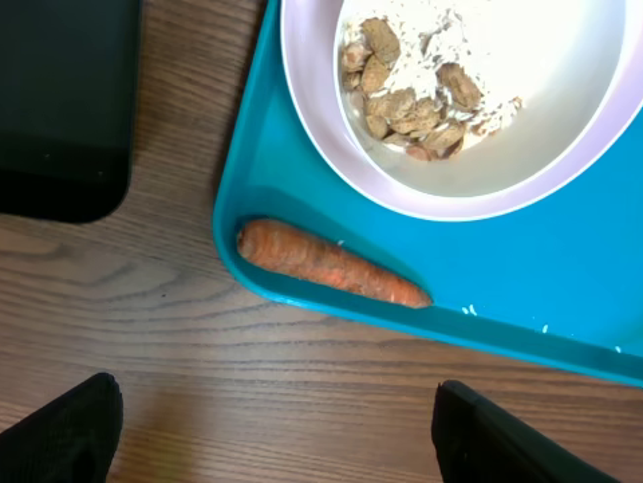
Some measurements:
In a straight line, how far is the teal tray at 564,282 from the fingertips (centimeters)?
My estimate: 25.7 centimeters.
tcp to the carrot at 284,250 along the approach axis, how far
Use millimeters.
129 millimeters ahead.
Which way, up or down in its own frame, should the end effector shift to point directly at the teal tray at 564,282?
Move the gripper down.
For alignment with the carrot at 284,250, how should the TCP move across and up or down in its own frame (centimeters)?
You'd move 0.4 centimeters right and 3.0 centimeters down.
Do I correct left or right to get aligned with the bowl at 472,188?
Right, no doubt.
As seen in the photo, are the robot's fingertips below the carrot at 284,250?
Yes.
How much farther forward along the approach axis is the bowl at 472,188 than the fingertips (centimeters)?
12.2 centimeters from the fingertips.
